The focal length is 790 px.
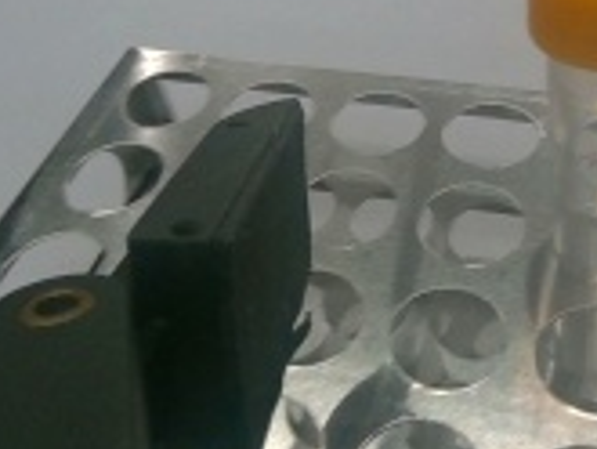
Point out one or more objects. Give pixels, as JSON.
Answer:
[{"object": "metal rack", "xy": [229, 95]}]

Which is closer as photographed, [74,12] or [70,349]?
[70,349]

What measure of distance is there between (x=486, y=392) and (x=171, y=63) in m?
0.106

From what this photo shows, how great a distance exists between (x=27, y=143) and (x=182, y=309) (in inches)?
9.08

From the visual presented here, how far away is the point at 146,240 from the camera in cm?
7.4

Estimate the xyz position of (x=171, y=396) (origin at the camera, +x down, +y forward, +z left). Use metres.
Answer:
(0.016, 0.080, 0.011)

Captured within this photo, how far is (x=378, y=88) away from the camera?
0.545 ft

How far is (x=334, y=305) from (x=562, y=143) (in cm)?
4.8

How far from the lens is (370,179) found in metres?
0.148

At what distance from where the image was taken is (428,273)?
0.132m

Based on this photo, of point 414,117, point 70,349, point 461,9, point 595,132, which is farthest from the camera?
point 461,9

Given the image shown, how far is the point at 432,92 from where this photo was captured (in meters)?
0.162

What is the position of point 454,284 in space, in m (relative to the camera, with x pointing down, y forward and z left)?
(0.010, 0.129, -0.026)

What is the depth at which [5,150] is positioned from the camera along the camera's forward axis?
0.288 meters

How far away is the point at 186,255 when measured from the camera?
0.073m

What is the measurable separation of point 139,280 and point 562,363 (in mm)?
70

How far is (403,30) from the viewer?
0.974 feet

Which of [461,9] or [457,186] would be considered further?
[461,9]
